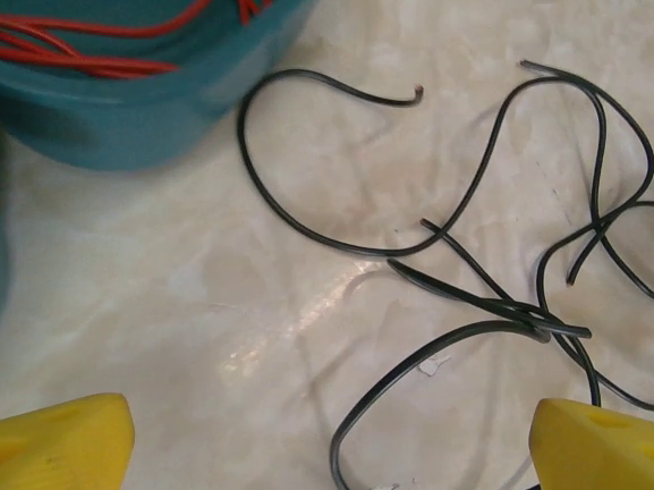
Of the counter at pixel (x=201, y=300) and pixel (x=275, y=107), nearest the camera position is the counter at pixel (x=201, y=300).
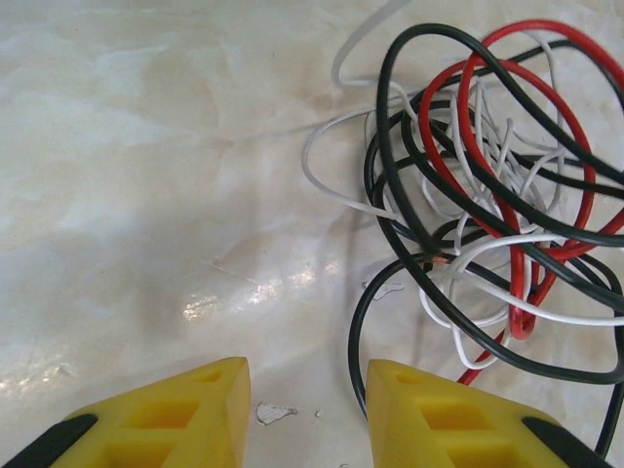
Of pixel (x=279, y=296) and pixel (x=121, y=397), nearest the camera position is pixel (x=121, y=397).
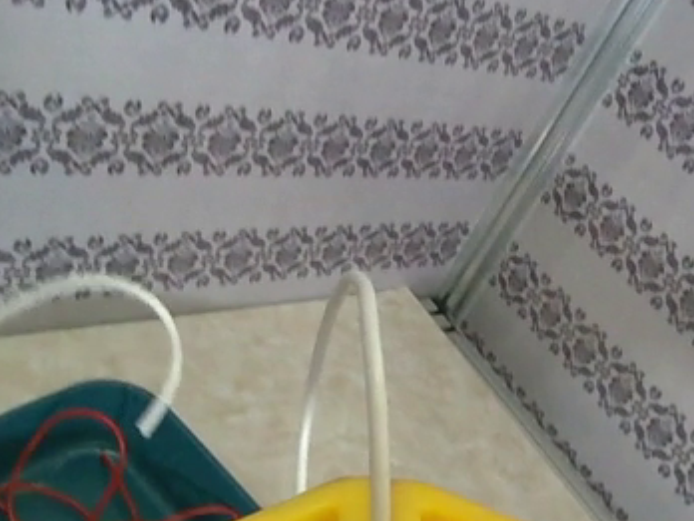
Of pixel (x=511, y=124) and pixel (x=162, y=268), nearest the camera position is pixel (x=162, y=268).
